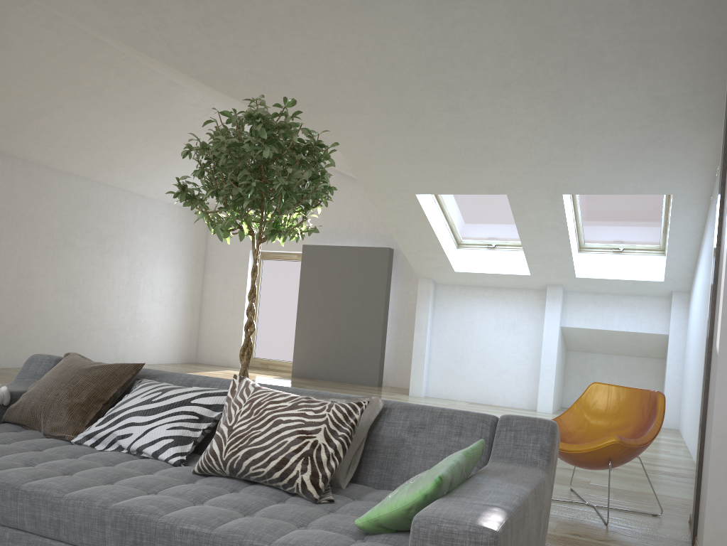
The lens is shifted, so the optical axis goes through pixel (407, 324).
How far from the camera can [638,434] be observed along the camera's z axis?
374 cm

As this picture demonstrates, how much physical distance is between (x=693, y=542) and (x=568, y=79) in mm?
3623

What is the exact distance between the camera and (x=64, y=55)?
6643 mm

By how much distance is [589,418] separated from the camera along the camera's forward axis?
4.03 m

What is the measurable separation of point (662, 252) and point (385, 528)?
7.02 m

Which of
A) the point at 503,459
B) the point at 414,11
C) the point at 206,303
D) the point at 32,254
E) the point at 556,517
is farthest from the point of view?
the point at 206,303

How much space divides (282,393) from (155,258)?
9.40 m

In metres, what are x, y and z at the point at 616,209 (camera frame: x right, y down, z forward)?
(2.40, -1.33, 7.23)

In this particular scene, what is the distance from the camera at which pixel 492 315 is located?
892cm

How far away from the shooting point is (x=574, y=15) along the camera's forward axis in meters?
4.52

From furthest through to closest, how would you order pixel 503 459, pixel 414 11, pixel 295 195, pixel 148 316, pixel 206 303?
1. pixel 206 303
2. pixel 148 316
3. pixel 414 11
4. pixel 295 195
5. pixel 503 459

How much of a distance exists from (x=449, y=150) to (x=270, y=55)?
1.88 meters

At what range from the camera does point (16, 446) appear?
2321 mm

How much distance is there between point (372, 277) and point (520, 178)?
421cm

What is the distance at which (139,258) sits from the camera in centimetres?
1033

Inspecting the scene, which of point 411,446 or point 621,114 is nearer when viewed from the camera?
point 411,446

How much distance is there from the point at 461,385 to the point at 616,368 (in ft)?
7.41

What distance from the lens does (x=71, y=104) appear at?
24.6ft

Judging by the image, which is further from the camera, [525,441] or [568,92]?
[568,92]

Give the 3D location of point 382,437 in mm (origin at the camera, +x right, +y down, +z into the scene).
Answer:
(-90, 406, 2282)

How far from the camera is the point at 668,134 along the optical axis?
17.7 feet

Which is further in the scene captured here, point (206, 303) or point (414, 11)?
point (206, 303)

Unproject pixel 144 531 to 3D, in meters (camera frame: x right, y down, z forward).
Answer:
(-0.71, 0.56, 1.70)
